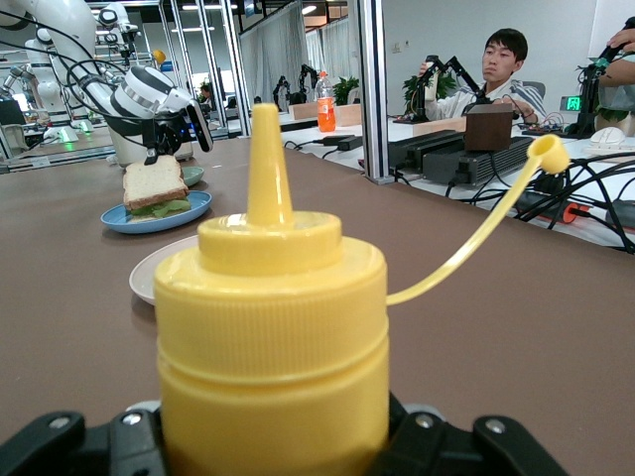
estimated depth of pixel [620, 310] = 32.8 cm.
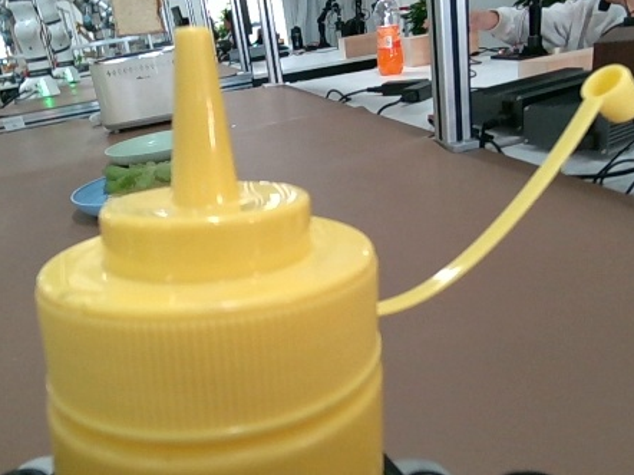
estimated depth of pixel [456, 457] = 27.1 cm.
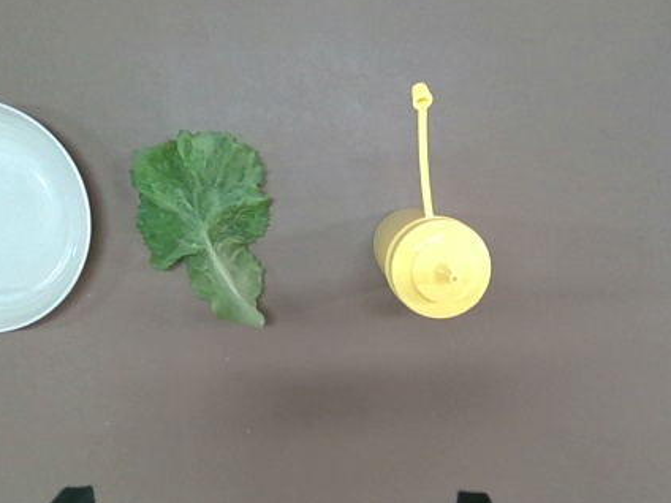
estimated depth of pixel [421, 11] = 51.9 cm.
